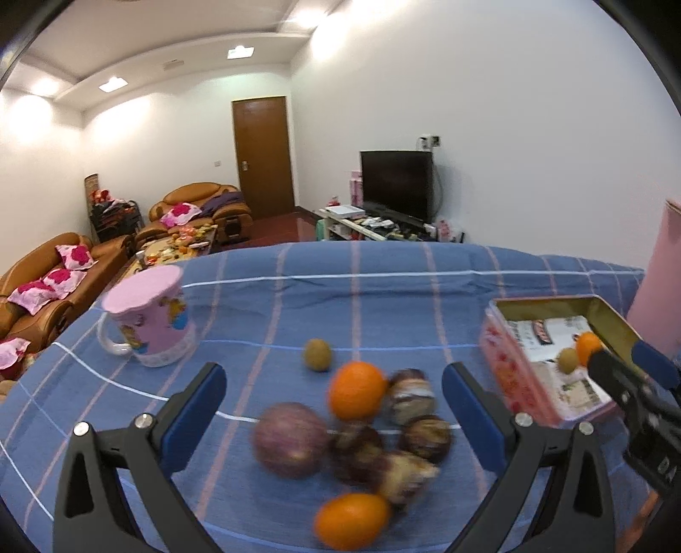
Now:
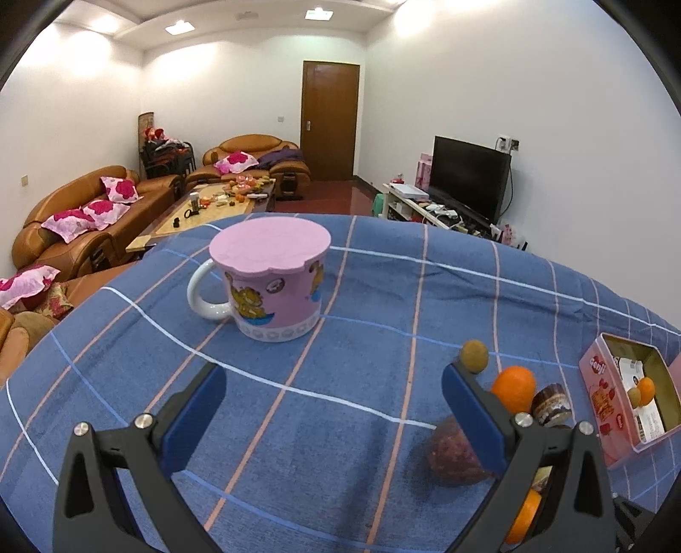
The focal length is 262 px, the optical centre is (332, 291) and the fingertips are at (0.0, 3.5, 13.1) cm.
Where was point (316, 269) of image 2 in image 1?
[167, 303]
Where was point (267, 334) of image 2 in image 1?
[150, 359]
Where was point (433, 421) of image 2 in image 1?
[259, 416]
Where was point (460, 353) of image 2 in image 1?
[304, 353]
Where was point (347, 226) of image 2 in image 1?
[219, 262]
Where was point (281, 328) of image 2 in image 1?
[158, 353]
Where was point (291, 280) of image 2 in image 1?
[149, 314]
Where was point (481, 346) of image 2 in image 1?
[318, 344]
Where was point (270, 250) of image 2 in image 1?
[131, 294]
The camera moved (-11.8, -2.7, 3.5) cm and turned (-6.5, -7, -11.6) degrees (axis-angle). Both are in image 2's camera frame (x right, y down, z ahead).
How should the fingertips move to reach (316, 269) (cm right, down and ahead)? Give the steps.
Same point in image 1: (167, 303)
Lens distortion: too large to triangulate
Depth ≈ 20.0 cm
Right of the camera = (x − centre x) × depth ÷ focal length = (316 − 332) × 20.0 ÷ 262 = -1.2 cm
Down from the camera = (y − centre y) × depth ÷ focal length = (269 − 291) × 20.0 ÷ 262 = -1.7 cm
Offset = (right, down, depth) − fingertips = (-1.2, -1.7, 20.0) − (0.0, 3.5, 13.1) = (-1.2, -5.2, 6.9) cm
If I closed now, would that point be between the fingertips? no
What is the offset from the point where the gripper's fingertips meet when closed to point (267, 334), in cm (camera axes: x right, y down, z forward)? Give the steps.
Same point in image 1: (150, 359)
Lens distortion: too large to triangulate
Depth ≈ 21.4 cm
Right of the camera ≈ -5.5 cm
Down from the camera ≈ 3.6 cm
Offset = (right, down, depth) − fingertips = (-5.5, 3.6, 21.4) − (0.0, 3.5, 13.1) = (-5.5, 0.1, 8.3) cm
If I closed now, would that point be between the fingertips? no
